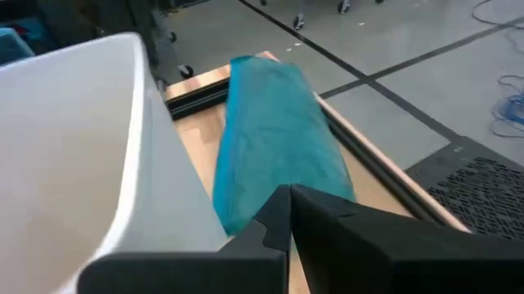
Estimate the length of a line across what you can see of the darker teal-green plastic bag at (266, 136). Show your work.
Physical size ≈ 20.1 cm
Edge pixels: (219, 150), (325, 120)
Size in pixels = √((325 - 219)² + (150 - 120)²) = 110 px
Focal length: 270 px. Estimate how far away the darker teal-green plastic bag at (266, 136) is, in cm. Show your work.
Depth = focal length · physical size / size in pixels = 270 · 20.1 / 110 = 49.3 cm
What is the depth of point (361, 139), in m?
0.46
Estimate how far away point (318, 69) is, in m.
2.18
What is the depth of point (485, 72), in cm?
175.9
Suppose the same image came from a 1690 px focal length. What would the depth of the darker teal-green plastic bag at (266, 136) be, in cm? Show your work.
Depth = focal length · physical size / size in pixels = 1690 · 20.1 / 110 = 308.8 cm
